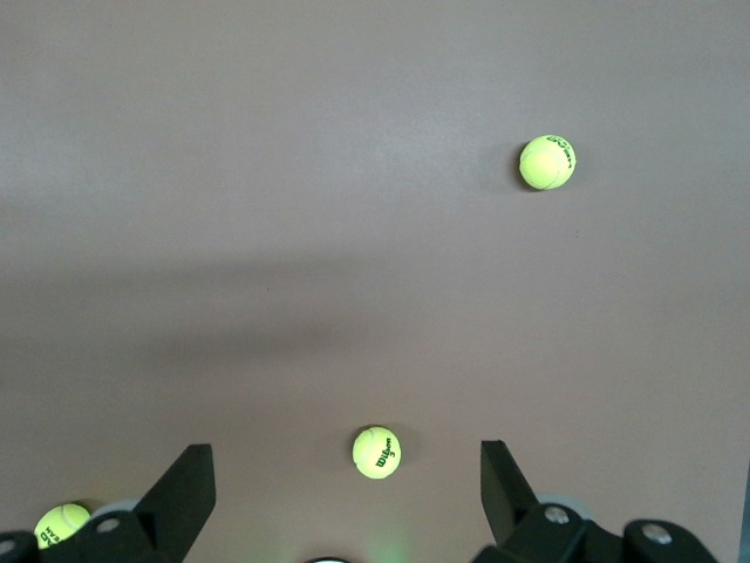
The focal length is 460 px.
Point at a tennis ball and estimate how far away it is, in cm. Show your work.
Pixel: (547, 157)
Opposite edges: (520, 162), (575, 162)
Apparent size = 575 - 520 = 55 px
True size: about 6.5 cm
Depth = focal length * true size / apparent size = 460 * 6.5 / 55 = 54.4 cm
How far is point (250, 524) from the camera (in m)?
0.694
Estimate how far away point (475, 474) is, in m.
0.693
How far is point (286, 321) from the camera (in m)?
0.633
